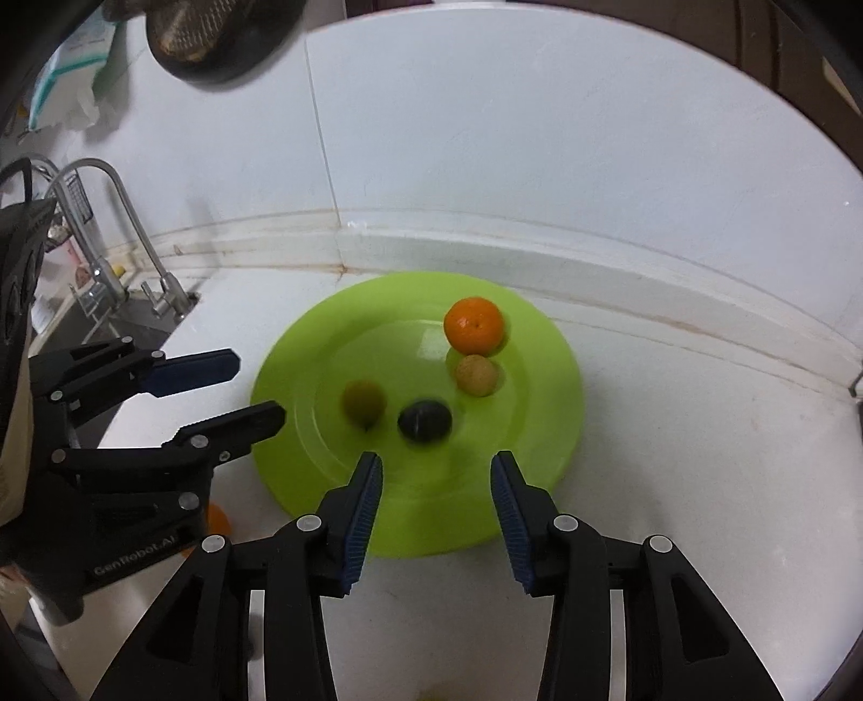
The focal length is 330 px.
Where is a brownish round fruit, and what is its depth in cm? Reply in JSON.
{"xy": [478, 376], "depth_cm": 19.8}
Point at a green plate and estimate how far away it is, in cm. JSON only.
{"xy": [378, 329], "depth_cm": 25.2}
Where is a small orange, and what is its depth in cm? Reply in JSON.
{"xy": [474, 320], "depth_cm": 20.8}
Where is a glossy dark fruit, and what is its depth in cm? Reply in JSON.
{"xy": [424, 422], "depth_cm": 17.7}
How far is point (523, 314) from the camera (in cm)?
23.5
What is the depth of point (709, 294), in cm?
21.4
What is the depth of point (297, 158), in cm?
24.3
